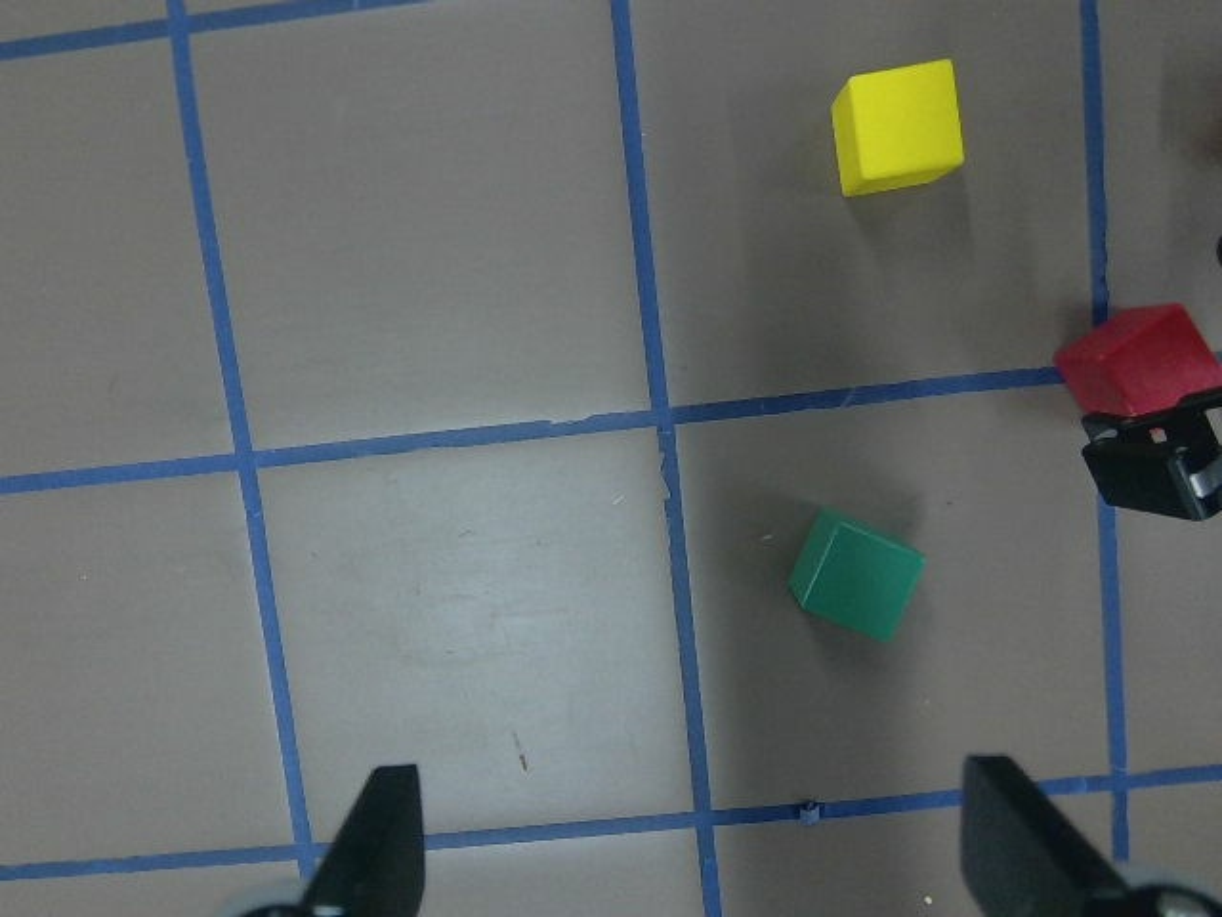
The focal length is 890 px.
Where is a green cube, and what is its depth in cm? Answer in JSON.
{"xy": [854, 577], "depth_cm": 45.1}
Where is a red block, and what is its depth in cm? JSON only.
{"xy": [1148, 358], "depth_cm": 43.4}
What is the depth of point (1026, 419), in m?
0.489
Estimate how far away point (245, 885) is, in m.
0.538
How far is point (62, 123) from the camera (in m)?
0.488
